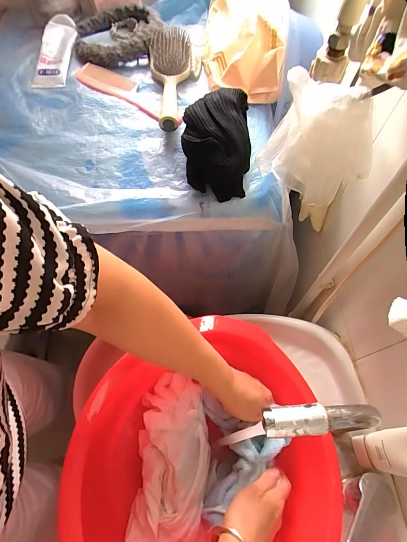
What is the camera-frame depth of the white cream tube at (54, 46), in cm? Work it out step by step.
Edges: (65, 14), (47, 88)
Real size across the line of sight ≈ 13.6 cm
Size in the image = √((65 − 47)² + (88 − 14)²) = 76 px
Focal length ≈ 300 px
Distance = focal length × real size ÷ size in the image = 300 × 13.6 ÷ 76 = 53.7 cm
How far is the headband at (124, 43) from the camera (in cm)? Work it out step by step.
Edges: (74, 52), (161, 21)
Real size across the line of sight ≈ 16.9 cm
Size in the image = √((161 − 74)² + (52 − 21)²) = 92 px
Distance = focal length × real size ÷ size in the image = 300 × 16.9 ÷ 92 = 55.1 cm
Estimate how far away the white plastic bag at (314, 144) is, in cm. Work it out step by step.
Edges: (347, 85), (305, 202)
Real size across the line of sight ≈ 14.8 cm
Size in the image = √((347 − 305)² + (202 − 85)²) = 124 px
Distance = focal length × real size ÷ size in the image = 300 × 14.8 ÷ 124 = 35.8 cm
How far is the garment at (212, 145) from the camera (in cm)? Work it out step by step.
Edges: (213, 90), (221, 202)
Real size across the line of sight ≈ 16.5 cm
Size in the image = √((221 − 213)² + (202 − 90)²) = 112 px
Distance = focal length × real size ÷ size in the image = 300 × 16.5 ÷ 112 = 44.2 cm
